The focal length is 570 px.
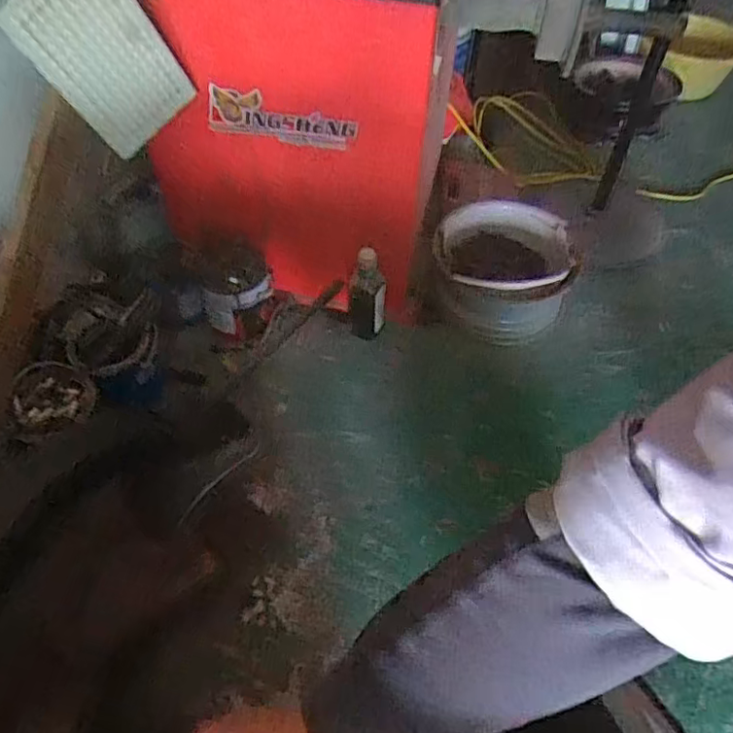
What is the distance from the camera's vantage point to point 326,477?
1.15 metres

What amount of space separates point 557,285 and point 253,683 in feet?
3.32

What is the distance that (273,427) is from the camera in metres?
1.23

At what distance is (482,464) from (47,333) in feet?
3.15

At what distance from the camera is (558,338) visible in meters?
1.36

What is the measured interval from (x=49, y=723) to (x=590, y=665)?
0.84 meters

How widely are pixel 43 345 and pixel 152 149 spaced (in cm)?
48.0

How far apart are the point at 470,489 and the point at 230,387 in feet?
1.84

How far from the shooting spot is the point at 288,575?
3.350 ft

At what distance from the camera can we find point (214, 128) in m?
1.17

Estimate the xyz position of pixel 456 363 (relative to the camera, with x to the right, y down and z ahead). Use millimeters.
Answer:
(210, -8, 1319)

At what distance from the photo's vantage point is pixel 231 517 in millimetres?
1062

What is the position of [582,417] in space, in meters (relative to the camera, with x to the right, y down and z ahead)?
(0.479, 0.113, 1.252)

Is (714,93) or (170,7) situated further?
(714,93)

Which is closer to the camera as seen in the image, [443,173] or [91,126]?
[91,126]

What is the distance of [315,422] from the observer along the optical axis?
49.34 inches

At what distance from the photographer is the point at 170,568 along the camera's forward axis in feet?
3.12

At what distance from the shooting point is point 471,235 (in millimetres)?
1433

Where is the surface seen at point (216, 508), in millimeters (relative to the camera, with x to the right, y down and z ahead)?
(-282, 267, 1060)

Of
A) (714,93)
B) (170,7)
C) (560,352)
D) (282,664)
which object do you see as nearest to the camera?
(282,664)

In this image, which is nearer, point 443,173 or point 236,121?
point 236,121

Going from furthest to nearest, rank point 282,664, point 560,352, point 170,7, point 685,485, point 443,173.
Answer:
point 443,173
point 560,352
point 170,7
point 282,664
point 685,485

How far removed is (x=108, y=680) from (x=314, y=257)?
3.809 ft
